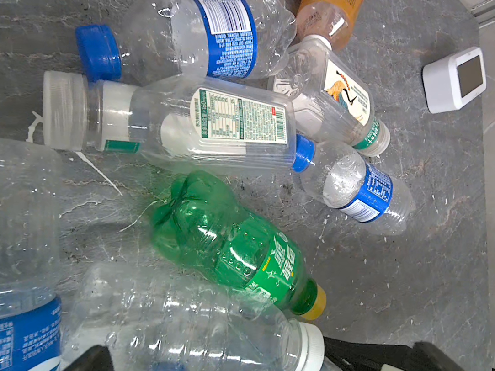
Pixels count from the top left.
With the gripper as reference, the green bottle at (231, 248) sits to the left.
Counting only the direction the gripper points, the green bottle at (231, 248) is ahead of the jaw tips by one hundred three millimetres.
